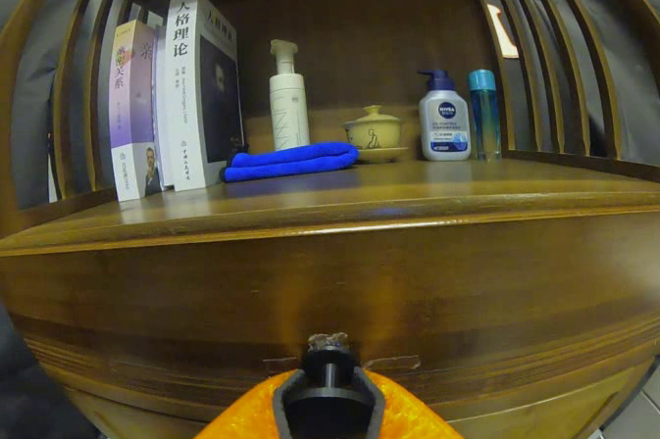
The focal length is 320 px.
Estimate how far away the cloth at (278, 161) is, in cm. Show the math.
Real size ≈ 13.3 cm
Opposite edges: (225, 168), (357, 153)
Size in the image = √((357 - 225)² + (168 - 153)²) = 133 px
Depth = focal length · real size / size in the image = 320 · 13.3 / 133 = 32.0 cm
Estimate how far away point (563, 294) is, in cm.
13.0
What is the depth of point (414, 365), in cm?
14.4
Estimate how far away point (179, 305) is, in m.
0.14
